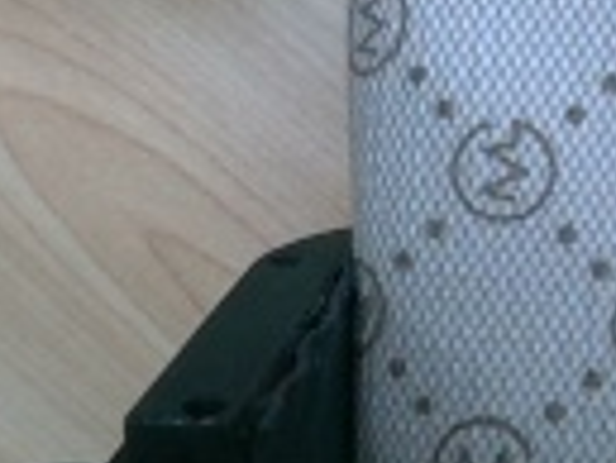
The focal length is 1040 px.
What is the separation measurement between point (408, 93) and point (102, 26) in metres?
0.138

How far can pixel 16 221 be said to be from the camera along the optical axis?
0.211 m

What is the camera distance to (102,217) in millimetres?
209

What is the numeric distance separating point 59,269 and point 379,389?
0.131 m

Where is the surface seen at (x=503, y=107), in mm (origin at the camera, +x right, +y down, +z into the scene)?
(15, -10, 82)

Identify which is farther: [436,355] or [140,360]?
[140,360]

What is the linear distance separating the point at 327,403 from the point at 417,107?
0.080ft

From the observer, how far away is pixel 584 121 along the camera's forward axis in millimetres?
80

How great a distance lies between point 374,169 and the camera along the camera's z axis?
0.087 meters

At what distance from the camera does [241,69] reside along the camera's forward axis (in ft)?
0.687

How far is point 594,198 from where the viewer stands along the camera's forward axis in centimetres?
8.0

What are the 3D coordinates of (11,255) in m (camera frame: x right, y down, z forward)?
(-0.052, 0.004, 0.210)

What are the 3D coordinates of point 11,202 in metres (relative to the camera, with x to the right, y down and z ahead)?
(-0.052, -0.005, 0.211)

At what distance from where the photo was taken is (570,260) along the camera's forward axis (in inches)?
3.19

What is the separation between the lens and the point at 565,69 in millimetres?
81

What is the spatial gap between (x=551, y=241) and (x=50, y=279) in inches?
5.65

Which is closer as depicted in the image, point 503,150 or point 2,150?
point 503,150

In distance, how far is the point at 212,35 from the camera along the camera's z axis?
0.690 ft

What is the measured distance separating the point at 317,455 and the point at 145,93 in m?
0.140
